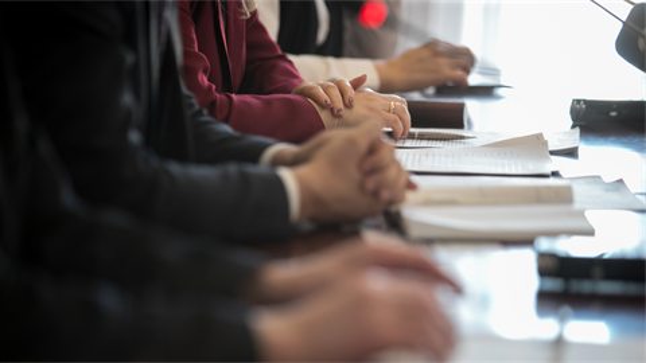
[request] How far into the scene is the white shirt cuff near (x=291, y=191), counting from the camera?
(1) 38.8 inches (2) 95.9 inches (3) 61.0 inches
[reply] 1
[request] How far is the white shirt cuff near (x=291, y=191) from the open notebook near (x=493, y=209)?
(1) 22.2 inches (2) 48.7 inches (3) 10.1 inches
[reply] 3
